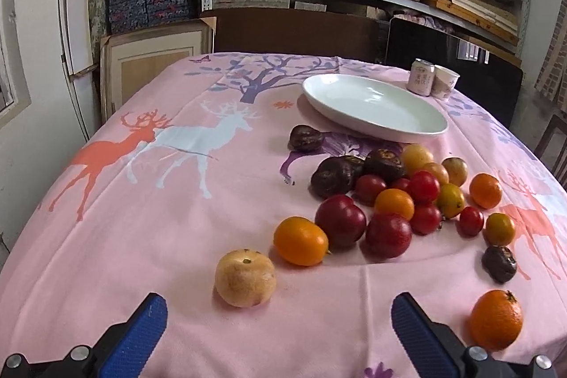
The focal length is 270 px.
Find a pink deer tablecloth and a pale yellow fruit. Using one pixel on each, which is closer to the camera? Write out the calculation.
Pink deer tablecloth: pixel (203, 247), depth: about 20.8 cm
Pale yellow fruit: pixel (245, 278), depth: about 16.2 cm
Depths: 16.2 < 20.8
Closer: pale yellow fruit
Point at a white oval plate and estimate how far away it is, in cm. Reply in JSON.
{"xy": [376, 108], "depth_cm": 44.5}
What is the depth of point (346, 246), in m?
0.213
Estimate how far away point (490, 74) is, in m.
1.044
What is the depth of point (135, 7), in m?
1.012
